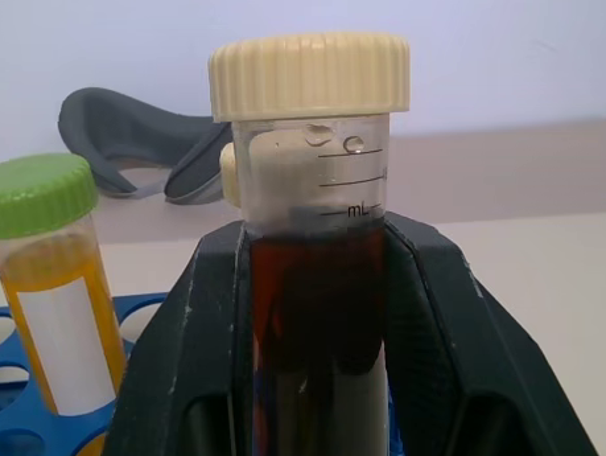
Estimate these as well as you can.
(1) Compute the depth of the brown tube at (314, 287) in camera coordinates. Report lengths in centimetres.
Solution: 8.1
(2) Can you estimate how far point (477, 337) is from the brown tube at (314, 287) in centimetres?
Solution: 2.5
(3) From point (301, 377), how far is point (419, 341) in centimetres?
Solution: 2.3
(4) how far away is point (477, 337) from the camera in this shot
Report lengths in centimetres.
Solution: 6.4
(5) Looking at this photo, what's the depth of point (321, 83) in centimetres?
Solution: 7.2
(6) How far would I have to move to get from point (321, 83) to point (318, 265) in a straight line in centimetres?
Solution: 2.7
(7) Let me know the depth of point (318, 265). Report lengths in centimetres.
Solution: 8.0
